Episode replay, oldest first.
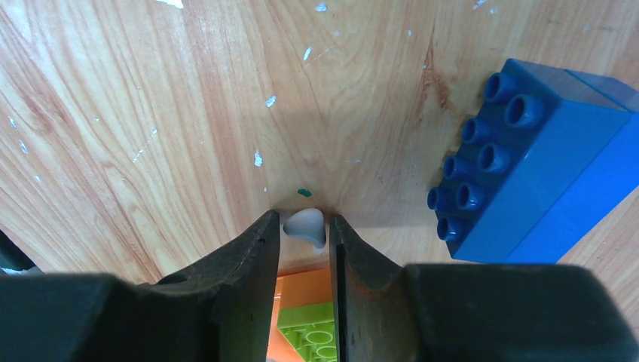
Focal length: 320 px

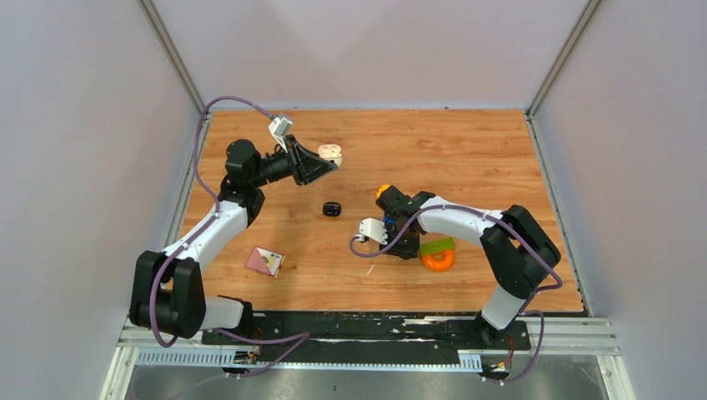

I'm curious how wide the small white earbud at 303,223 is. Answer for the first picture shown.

17 mm

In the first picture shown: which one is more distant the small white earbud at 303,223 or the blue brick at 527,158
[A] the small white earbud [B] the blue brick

A

